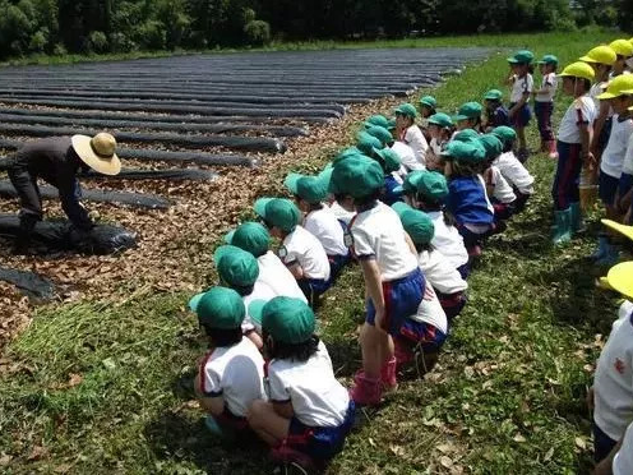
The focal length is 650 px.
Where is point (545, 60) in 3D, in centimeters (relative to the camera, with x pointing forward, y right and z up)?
(980, 340, 263)

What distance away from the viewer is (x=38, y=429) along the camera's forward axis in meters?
4.30

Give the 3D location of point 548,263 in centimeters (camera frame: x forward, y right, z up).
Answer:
(646, 227, -26)

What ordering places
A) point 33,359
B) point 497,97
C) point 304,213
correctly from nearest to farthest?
point 33,359
point 304,213
point 497,97

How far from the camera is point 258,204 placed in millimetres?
5626

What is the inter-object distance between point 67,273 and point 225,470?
3.42 metres

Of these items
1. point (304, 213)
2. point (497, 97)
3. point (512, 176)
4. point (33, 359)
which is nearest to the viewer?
point (33, 359)

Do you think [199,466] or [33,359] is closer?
[199,466]

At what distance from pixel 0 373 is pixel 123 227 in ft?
9.57

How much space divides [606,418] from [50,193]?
295 inches

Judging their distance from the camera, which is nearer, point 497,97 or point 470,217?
point 470,217

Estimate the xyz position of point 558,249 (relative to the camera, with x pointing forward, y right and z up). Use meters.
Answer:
(6.74, 2.47, -0.12)

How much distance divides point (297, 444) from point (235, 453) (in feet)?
1.85

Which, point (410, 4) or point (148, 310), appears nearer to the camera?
point (148, 310)

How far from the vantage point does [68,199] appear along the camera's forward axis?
271 inches

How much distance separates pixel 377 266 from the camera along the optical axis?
3998 mm

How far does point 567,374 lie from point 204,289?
3.27 m

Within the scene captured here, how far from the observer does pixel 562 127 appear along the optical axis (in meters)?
6.63

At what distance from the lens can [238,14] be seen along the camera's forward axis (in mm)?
42904

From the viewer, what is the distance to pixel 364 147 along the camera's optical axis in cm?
663

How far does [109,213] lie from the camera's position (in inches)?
320

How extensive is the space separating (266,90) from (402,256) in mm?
14377

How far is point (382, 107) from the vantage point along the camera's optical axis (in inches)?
577
